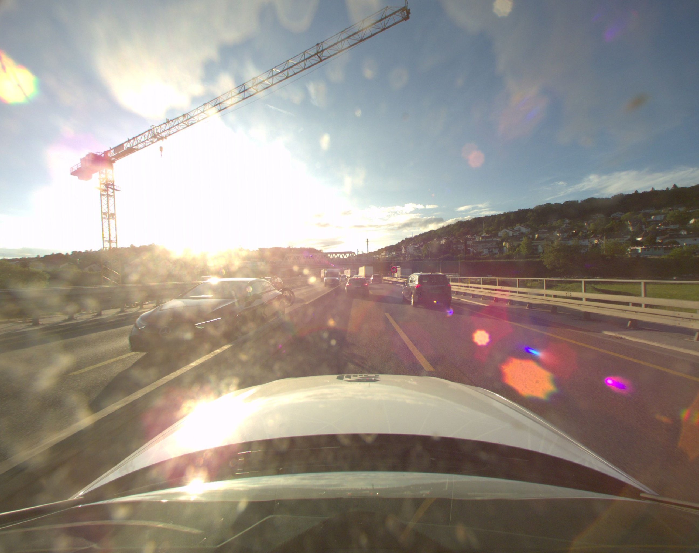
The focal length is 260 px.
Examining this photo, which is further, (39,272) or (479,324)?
(39,272)

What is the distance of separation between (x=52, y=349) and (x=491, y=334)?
10133mm

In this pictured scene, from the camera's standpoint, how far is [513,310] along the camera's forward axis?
34.8 ft

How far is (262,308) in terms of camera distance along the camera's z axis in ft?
22.1

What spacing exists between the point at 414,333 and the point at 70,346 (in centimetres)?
806

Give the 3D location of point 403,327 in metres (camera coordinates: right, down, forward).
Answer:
(1.46, 1.51, 7.72)

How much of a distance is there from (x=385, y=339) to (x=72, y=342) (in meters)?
7.62

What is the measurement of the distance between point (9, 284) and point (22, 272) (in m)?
3.19

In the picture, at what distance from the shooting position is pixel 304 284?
42.2 m

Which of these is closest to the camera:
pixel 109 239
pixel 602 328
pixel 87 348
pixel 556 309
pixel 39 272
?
pixel 87 348

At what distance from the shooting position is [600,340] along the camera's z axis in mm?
5935

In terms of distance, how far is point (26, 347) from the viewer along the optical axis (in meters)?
5.98

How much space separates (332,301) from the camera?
51.1 ft

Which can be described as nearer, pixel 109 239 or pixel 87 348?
pixel 87 348

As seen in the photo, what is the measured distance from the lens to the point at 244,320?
589cm

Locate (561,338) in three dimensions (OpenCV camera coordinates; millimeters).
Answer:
(4880, 1472, 6160)

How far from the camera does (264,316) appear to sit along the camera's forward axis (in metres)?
6.98

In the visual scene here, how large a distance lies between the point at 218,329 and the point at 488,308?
36.0ft

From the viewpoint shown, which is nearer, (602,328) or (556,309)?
(602,328)

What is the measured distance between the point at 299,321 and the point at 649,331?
8.80m

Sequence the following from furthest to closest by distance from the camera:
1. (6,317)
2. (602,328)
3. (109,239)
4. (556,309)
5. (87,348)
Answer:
1. (109,239)
2. (556,309)
3. (6,317)
4. (602,328)
5. (87,348)

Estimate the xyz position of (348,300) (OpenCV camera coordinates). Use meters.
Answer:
(-0.38, 1.57, 16.45)

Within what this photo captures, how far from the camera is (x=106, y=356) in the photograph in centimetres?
507
